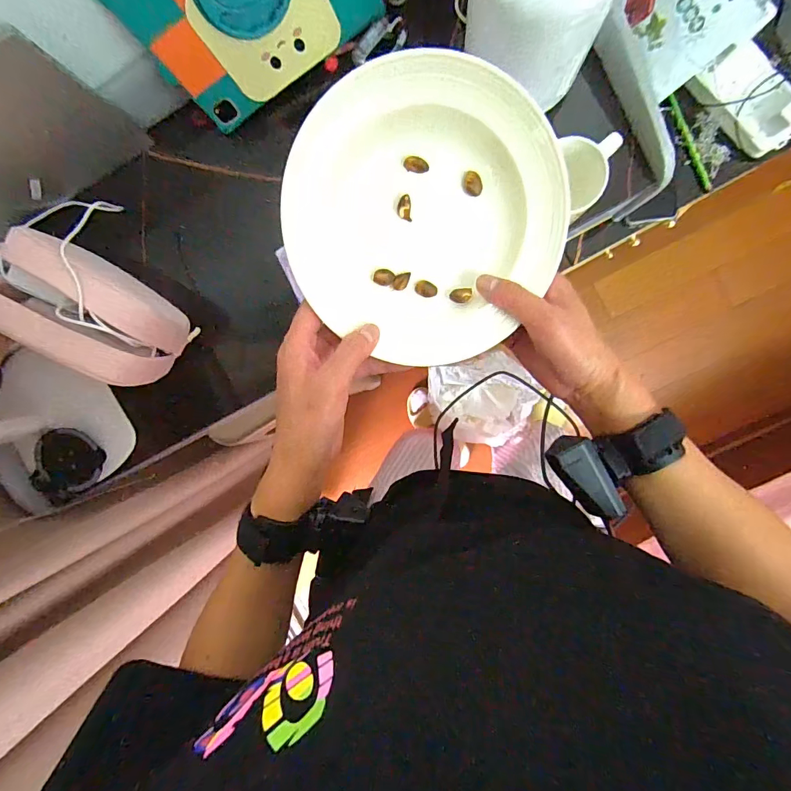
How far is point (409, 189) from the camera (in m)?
0.299
